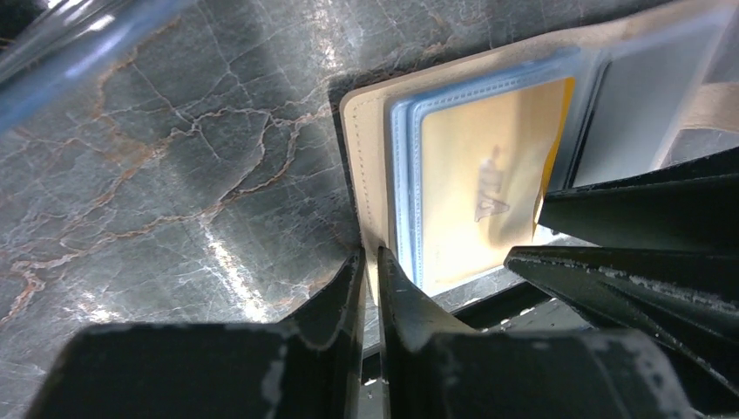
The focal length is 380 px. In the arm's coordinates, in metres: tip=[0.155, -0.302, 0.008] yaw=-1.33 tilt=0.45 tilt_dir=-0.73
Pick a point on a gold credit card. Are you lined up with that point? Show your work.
Gold credit card: pixel (491, 137)
Going straight down, the gripper lands at: (367, 253)
Error right in the picture ≈ 0.042 m
Error up in the picture ≈ 0.047 m
Picture right, in the arm's axes = (cos(yaw), sin(yaw)) = (cos(-1.33), sin(-1.33)) = (0.238, -0.971)
Picture up, in the arm's axes = (-sin(yaw), cos(yaw)) = (0.971, 0.238)
Move = error right × picture right + error up × picture up = 0.042 × (0.238, -0.971) + 0.047 × (0.971, 0.238) = (0.056, -0.030) m
New position = tip + move = (0.155, -0.302) + (0.056, -0.030) = (0.211, -0.332) m
Length of the move = √(0.056² + (-0.030)²) = 0.064 m
Lined up (within 0.02 m)? 0.064 ≥ 0.02, so no
